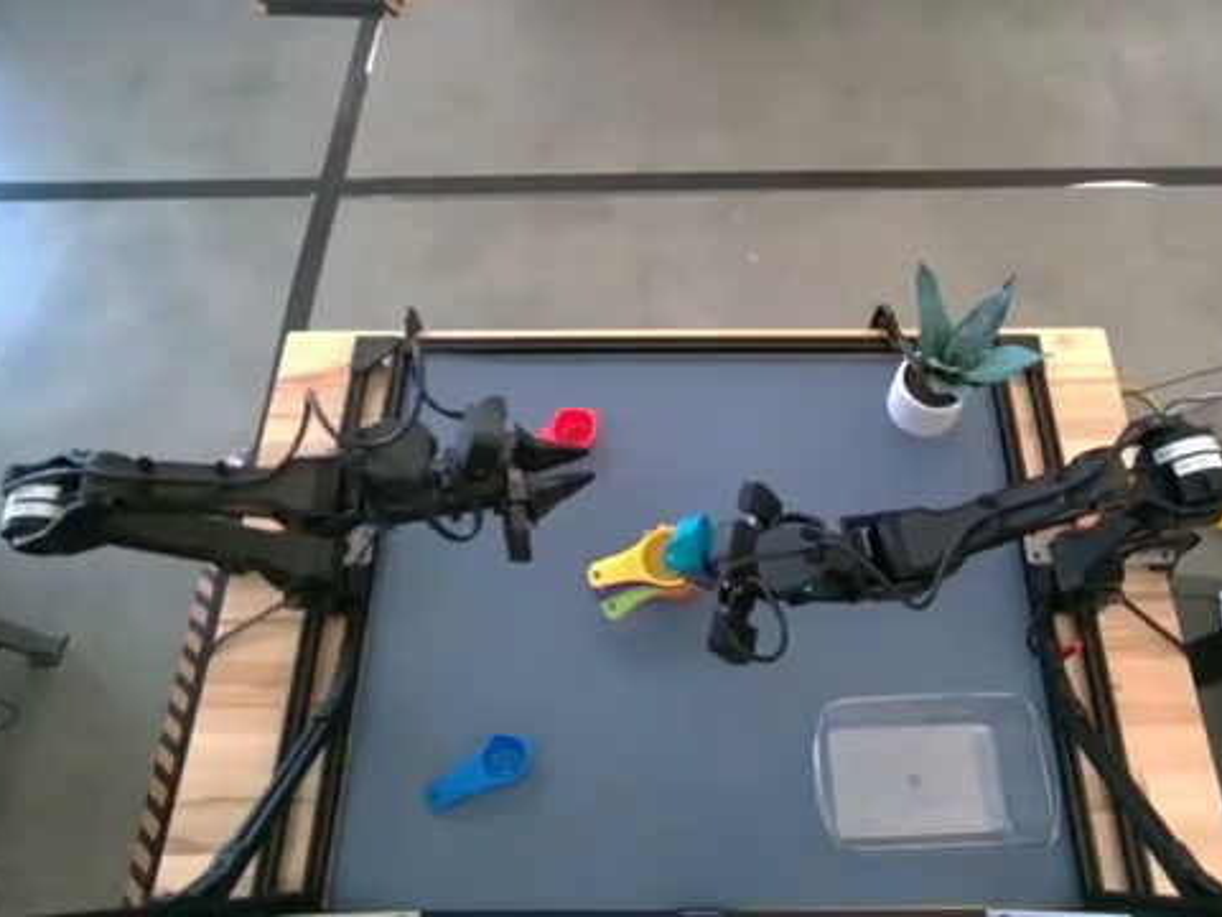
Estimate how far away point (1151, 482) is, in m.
0.734
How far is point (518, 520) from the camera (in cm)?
74.7
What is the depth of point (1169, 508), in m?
0.668
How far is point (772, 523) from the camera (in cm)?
85.8
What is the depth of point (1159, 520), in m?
0.686
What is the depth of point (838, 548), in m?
0.693
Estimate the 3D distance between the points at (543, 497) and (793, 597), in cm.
26.6
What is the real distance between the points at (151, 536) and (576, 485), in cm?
41.8
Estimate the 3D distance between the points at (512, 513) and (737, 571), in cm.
21.4
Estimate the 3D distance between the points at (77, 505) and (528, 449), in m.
0.393
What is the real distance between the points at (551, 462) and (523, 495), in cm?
7.8
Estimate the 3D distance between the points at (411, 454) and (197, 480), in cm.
20.4
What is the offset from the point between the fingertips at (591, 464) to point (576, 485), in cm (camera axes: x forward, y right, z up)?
-1.8, -1.4, -2.1
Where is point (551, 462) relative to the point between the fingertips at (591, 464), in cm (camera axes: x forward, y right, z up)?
0.7, -4.3, 0.3
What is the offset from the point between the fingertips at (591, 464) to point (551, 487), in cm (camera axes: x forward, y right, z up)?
-4.1, -3.6, -2.2
